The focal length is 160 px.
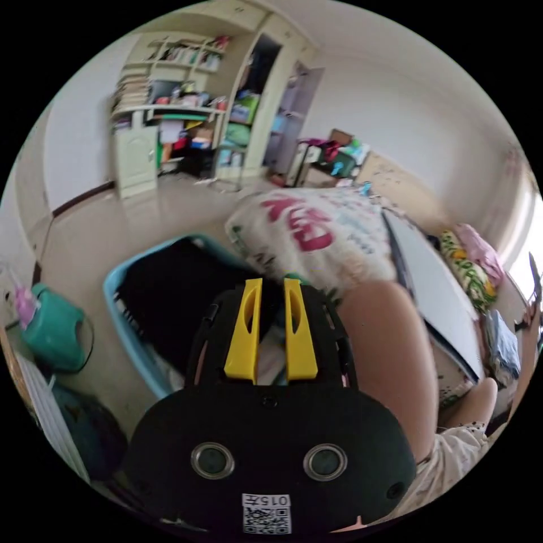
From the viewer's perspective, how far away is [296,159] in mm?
2212

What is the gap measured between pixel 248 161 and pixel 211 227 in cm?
184.2

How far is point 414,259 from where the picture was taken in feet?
1.881

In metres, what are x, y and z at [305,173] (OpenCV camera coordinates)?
(0.527, -1.715, 2.301)

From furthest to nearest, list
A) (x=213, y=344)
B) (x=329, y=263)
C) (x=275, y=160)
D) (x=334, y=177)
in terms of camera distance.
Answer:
(x=275, y=160) → (x=334, y=177) → (x=329, y=263) → (x=213, y=344)

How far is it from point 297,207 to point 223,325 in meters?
0.454

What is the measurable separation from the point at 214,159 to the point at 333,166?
1816 mm

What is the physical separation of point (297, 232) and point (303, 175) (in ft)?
8.381

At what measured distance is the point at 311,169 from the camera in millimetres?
2144

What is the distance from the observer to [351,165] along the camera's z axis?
2.017 meters

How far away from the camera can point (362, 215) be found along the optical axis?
824mm

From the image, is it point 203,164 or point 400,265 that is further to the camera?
point 203,164

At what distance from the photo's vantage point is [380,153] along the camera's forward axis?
1.814 m

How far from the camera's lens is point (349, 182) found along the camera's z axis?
1966mm

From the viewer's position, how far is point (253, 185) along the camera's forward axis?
7.701 ft

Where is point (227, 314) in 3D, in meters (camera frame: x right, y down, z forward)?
(-0.027, 0.022, 0.087)

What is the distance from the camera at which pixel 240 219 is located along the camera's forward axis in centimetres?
43.4

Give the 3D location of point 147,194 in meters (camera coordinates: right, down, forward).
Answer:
(-1.547, -0.989, 1.405)

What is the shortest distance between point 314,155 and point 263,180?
106.1 cm

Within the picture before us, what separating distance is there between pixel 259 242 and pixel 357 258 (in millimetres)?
268

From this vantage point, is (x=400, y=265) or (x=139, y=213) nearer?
(x=400, y=265)

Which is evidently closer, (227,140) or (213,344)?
(213,344)

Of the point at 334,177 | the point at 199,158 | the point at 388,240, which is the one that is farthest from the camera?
the point at 334,177
